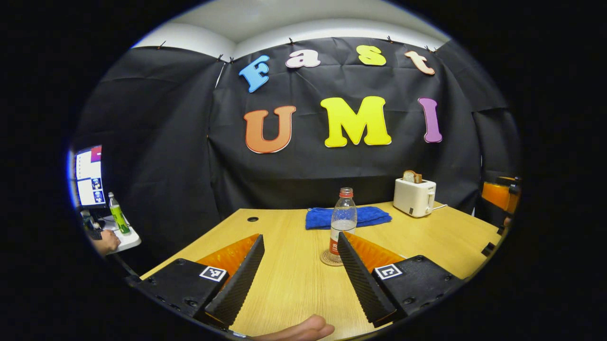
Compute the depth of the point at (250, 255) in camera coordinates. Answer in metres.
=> Roughly 0.098 metres
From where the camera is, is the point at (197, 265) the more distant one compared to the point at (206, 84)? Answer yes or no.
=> No
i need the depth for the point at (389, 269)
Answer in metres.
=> Roughly 0.063 metres
